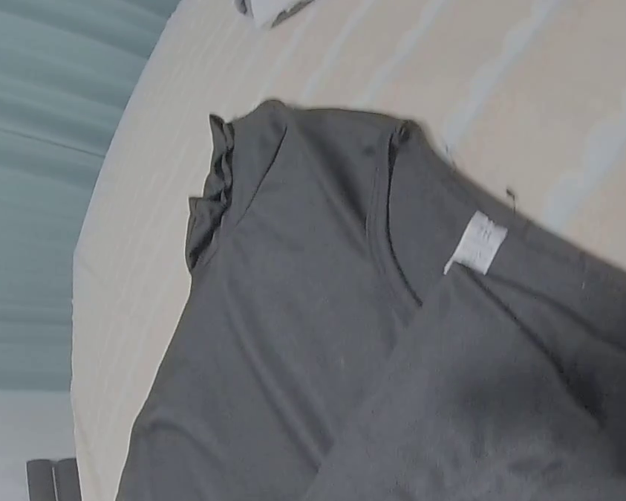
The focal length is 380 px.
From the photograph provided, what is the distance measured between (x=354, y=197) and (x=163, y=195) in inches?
15.84

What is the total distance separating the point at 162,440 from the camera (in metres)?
0.386

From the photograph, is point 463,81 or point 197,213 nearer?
point 463,81

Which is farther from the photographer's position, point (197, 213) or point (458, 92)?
point (197, 213)

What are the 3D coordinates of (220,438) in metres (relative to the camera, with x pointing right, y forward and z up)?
(-0.081, 0.294, -0.151)

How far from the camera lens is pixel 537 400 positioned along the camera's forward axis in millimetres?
122

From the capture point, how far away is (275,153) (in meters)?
0.316

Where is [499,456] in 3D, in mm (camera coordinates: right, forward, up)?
(73, 126, -81)

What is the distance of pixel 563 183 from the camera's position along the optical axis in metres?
0.143

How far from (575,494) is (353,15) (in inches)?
13.80

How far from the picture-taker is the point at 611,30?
13.8 centimetres

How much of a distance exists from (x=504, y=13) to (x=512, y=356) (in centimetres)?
18.9

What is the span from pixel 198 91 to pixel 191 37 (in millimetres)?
273

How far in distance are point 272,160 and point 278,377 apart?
17.1cm

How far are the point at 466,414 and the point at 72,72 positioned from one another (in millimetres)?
1673

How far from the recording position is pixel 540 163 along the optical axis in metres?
0.154

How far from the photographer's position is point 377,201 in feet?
0.719

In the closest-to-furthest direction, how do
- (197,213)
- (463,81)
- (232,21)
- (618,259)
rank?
(618,259) < (463,81) < (197,213) < (232,21)

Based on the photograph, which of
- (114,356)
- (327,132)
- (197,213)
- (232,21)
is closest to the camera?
(327,132)

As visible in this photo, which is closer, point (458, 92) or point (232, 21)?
point (458, 92)

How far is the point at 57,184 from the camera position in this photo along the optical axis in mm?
1527

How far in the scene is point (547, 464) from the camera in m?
0.110

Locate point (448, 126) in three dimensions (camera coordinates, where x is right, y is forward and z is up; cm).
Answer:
(7.1, 20.0, 6.9)
